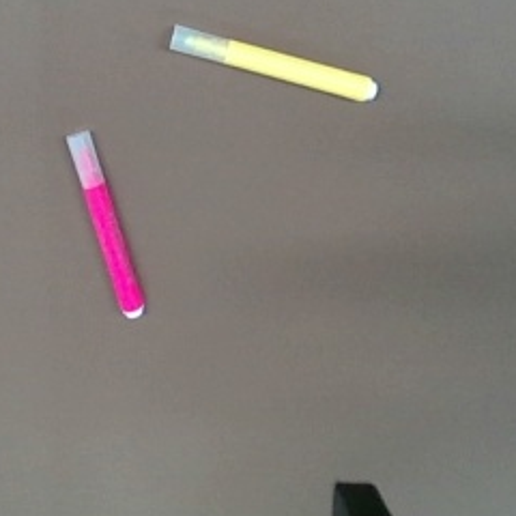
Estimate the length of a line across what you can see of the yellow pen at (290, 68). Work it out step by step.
Physical size ~ 13.2 cm
Edges: (173, 37), (376, 92)
Size in the image = sqrt((376 - 173)**2 + (92 - 37)**2) = 210 px
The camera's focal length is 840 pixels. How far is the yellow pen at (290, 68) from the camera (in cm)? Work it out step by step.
Depth = focal length * physical size / size in the image = 840 * 13.2 / 210 = 52.8 cm
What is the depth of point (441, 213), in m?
0.549
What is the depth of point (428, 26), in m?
0.512
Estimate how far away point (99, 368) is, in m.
0.591
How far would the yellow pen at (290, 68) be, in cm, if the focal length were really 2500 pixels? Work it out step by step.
Depth = focal length * physical size / size in the image = 2500 * 13.2 / 210 = 157.1 cm
